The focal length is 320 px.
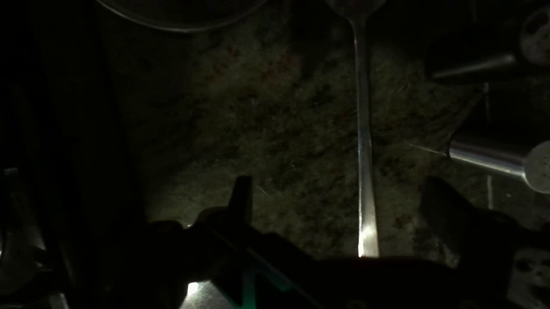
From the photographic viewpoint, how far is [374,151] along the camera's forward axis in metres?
0.256

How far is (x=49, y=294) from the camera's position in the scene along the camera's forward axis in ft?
0.764

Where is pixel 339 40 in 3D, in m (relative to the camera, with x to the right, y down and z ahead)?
(0.047, -0.088, 0.241)

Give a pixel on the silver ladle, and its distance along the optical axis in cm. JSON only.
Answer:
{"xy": [364, 141], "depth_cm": 25.4}

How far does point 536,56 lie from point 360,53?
110mm

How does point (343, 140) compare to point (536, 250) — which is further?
point (343, 140)

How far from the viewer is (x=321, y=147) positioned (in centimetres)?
25.6

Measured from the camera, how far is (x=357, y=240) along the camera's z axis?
271 mm

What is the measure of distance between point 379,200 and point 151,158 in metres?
0.191

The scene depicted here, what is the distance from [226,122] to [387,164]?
0.135m

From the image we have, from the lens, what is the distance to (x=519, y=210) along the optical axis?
262mm

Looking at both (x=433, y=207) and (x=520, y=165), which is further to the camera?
(x=520, y=165)

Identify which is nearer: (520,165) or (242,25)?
(520,165)

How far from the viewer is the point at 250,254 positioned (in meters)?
0.089

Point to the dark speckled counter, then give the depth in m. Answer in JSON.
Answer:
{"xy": [275, 111], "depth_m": 0.250}

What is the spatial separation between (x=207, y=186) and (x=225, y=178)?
0.016 m

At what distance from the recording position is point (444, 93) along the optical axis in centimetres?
24.7

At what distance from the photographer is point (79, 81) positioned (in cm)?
24.6

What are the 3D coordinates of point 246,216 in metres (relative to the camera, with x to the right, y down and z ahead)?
(-0.013, 0.025, 0.131)
